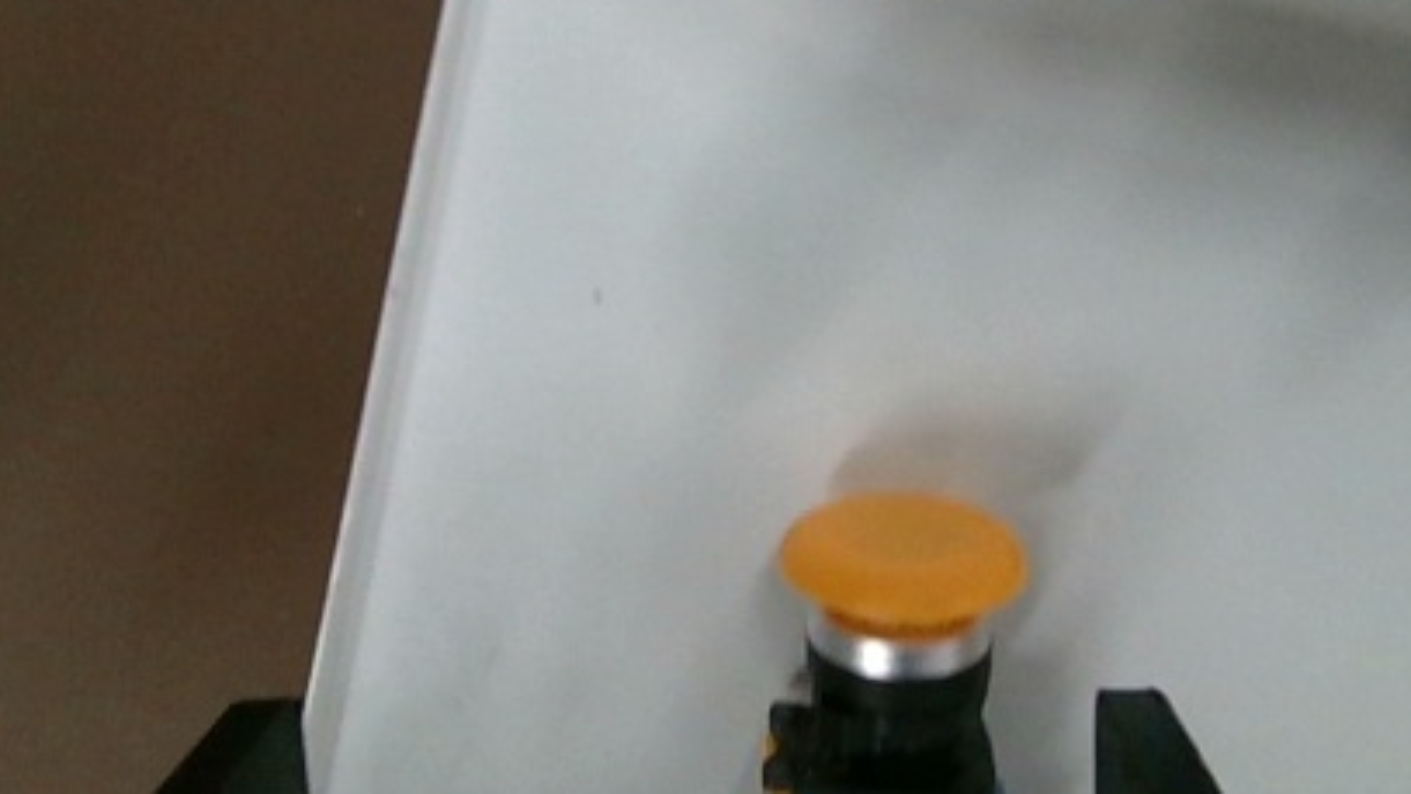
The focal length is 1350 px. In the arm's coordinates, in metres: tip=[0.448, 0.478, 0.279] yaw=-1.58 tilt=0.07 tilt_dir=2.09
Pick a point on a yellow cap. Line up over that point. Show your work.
Yellow cap: at (903, 563)
Spot straight below the gripper: (758, 483)
Gap right in the picture ≈ 0.025 m
Gap up in the picture ≈ -0.005 m
Picture right, in the arm's axes = (cos(yaw), sin(yaw)) = (cos(-1.58), sin(-1.58)) = (-0.009, -1.000)
Picture up, in the arm's axes = (-sin(yaw), cos(yaw)) = (1.000, -0.009)
Move = gap right · picture right + gap up · picture up = 0.025 · (-0.009, -1.000) + (-0.005) · (1.000, -0.009) = (-0.005, -0.025) m
New position = tip + move = (0.448, 0.478) + (-0.005, -0.025) = (0.443, 0.453) m
Length of the move = √((-0.005)² + (-0.025)²) = 0.025 m
Lined up to begin with (within 0.02 m)? 0.025 ≥ 0.02, so no
